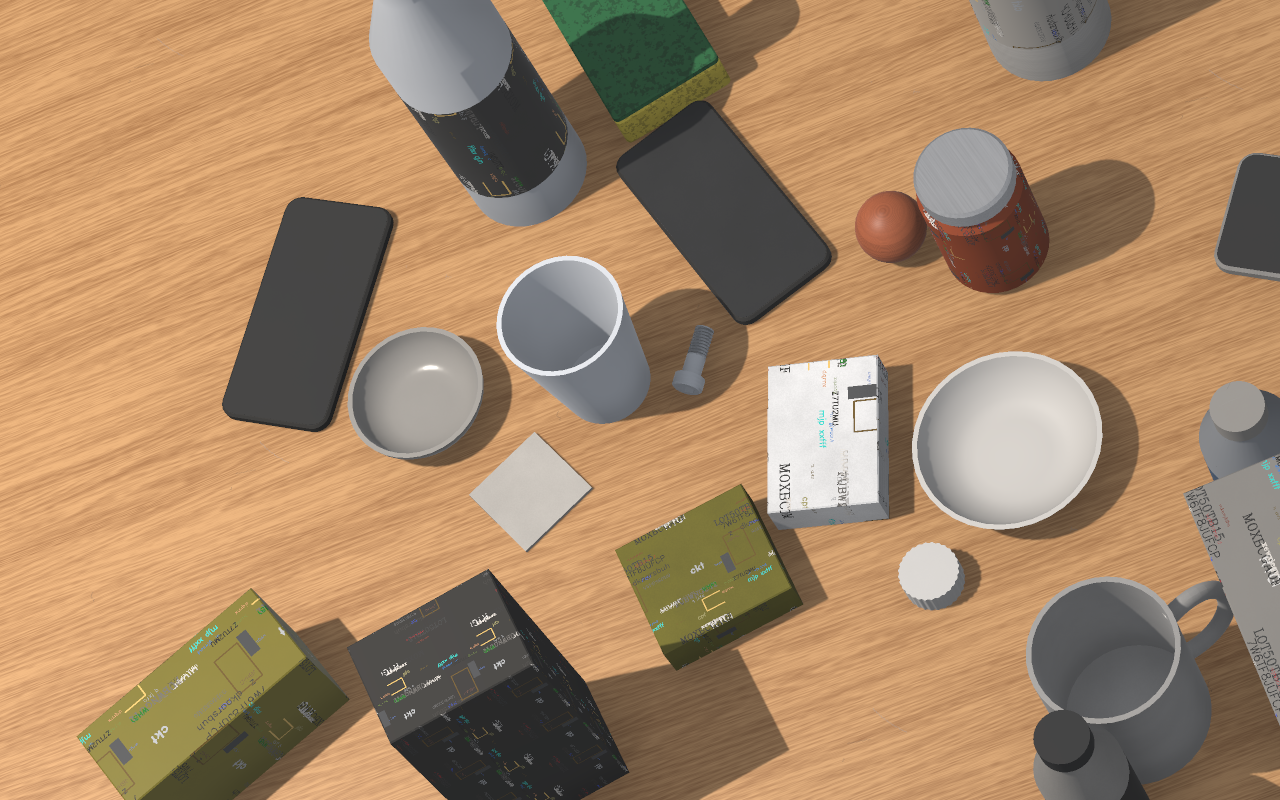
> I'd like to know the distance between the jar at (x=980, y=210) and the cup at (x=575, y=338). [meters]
0.28 m
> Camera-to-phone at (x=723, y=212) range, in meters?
Somewhere near 2.50 m.
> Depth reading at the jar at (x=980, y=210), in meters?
Approximately 2.34 m.
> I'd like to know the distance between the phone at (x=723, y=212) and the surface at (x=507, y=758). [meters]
approx 0.39 m
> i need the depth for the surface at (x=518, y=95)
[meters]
Roughly 2.43 m from the viewpoint.
